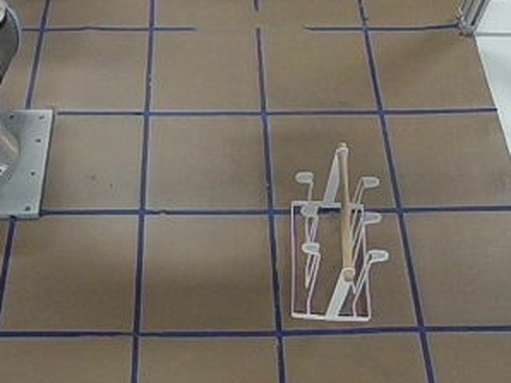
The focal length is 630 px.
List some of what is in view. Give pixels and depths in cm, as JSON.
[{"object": "white wire cup rack", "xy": [328, 234], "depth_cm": 114.6}]
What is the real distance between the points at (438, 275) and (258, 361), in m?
0.36
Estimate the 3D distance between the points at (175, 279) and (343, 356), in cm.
31.4
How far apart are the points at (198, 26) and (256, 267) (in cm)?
61.8
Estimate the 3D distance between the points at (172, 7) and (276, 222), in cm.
61.3
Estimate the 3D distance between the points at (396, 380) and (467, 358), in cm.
12.4
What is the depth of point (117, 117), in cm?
129.4
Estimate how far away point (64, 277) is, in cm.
111.7
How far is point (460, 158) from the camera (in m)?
1.23
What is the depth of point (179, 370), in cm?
103.1
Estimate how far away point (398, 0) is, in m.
1.46
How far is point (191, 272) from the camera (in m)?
1.12
